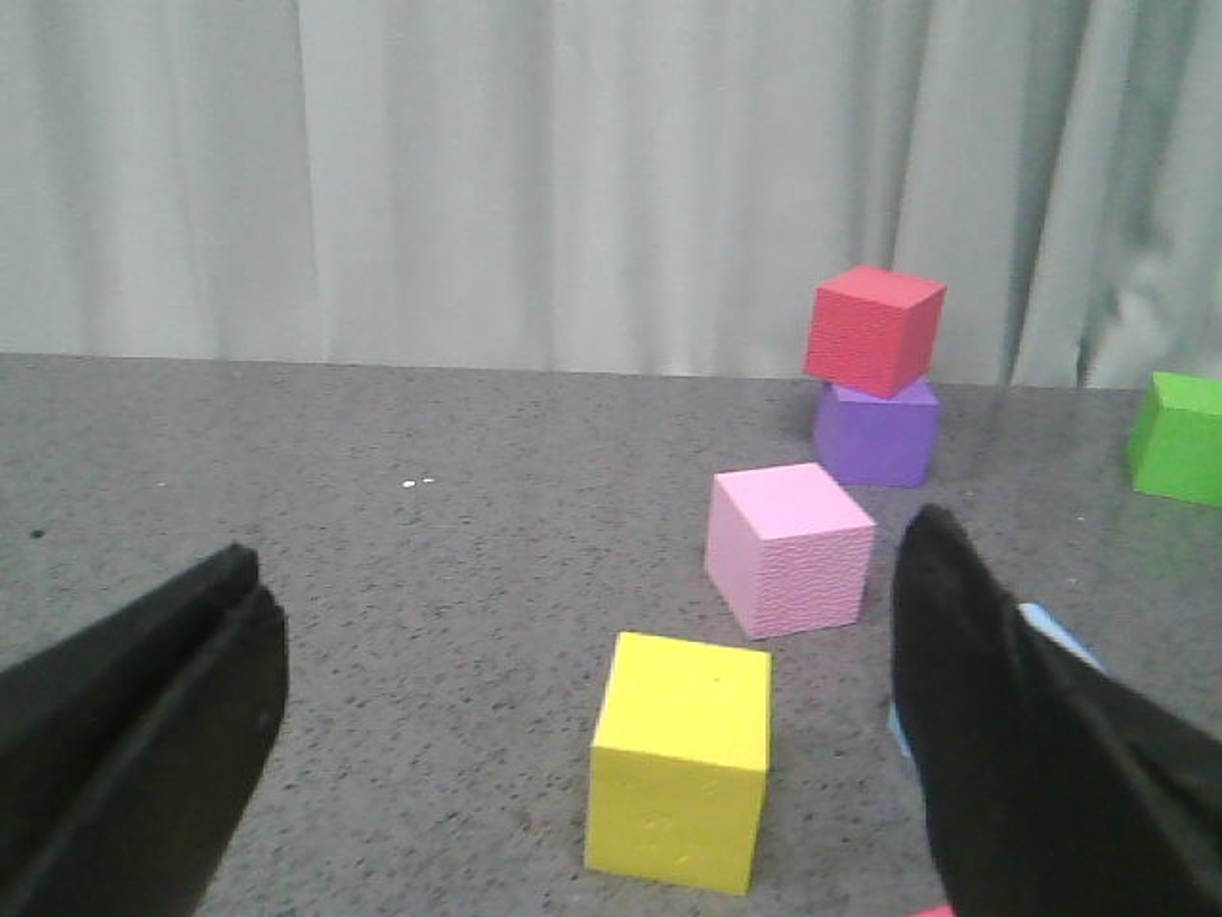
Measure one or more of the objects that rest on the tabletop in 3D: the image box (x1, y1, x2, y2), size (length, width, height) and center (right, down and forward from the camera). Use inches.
1. yellow block: [586, 632, 771, 894]; [2.3, 2.2, 2.4]; [1.0, 4.5, 14.2] in

